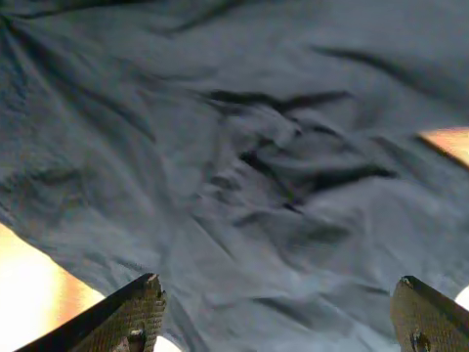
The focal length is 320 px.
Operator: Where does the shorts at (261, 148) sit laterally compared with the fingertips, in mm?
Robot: It's 14 millimeters to the left.
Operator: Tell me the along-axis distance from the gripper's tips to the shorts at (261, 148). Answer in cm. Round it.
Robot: 16 centimeters or so.
